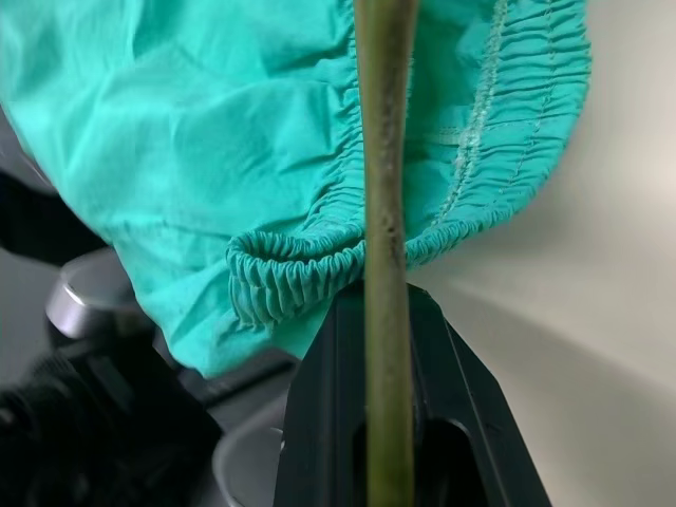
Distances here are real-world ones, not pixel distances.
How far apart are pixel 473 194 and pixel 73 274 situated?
0.39 metres

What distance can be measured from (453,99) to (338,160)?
0.117ft

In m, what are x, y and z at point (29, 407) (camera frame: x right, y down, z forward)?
(-0.189, 0.094, 0.256)

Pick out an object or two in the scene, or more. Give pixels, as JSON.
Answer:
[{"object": "hanger", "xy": [385, 212]}]

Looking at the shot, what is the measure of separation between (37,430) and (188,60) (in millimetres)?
241

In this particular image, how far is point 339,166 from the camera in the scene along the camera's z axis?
0.12m

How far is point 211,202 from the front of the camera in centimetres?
12.5

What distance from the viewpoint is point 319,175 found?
0.388 feet

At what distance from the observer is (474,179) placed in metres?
0.11

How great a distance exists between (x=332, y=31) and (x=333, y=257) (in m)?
0.08

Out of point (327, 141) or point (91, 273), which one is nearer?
point (327, 141)

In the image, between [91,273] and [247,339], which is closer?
[247,339]

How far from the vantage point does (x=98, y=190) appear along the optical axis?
0.15m

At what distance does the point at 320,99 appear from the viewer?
4.86 inches

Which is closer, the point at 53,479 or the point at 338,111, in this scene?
the point at 338,111

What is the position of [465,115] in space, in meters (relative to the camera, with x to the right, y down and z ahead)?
(0.036, -0.038, 0.113)

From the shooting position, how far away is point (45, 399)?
0.871ft

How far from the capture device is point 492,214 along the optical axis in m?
0.09
